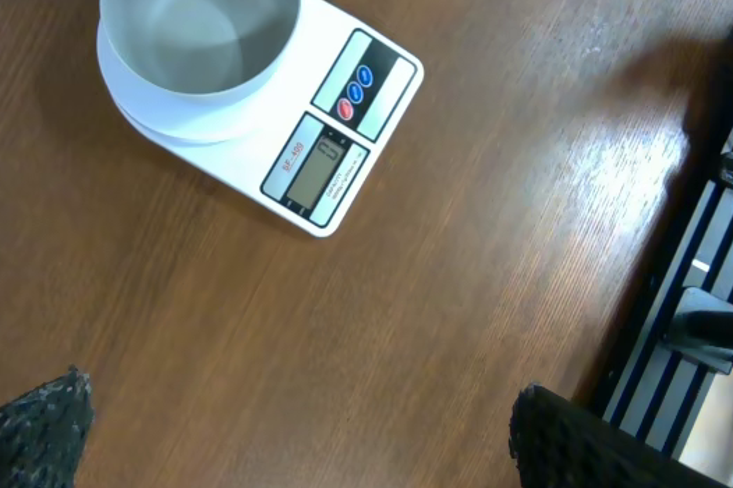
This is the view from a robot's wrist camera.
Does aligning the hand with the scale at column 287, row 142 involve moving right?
No.
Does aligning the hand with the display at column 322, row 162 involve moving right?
Yes.
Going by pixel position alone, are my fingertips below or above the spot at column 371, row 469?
The fingertips appear above the spot at column 371, row 469 in the photo.
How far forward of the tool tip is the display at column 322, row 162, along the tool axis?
25 centimetres ahead.
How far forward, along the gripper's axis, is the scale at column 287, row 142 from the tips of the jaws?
25 centimetres.
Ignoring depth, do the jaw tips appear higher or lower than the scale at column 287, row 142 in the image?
The jaw tips are lower in the image.
